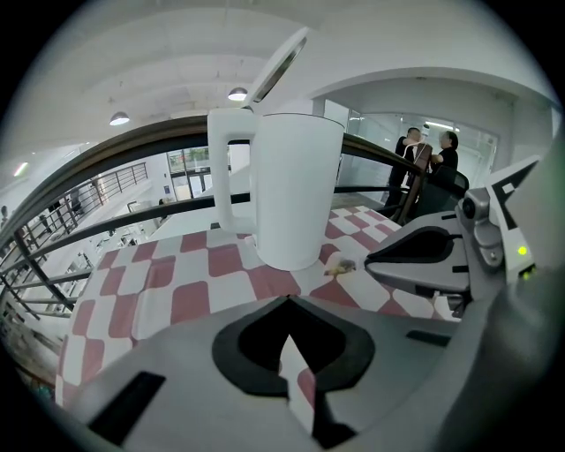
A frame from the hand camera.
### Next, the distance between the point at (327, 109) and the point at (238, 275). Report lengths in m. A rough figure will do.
approximately 4.14 m

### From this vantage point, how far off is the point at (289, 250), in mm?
approximately 214 mm

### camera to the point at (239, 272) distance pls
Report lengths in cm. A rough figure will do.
approximately 23 cm

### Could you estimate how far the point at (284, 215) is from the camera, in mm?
approximately 187 mm

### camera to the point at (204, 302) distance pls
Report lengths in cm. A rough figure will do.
approximately 17 cm

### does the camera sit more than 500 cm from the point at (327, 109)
nope

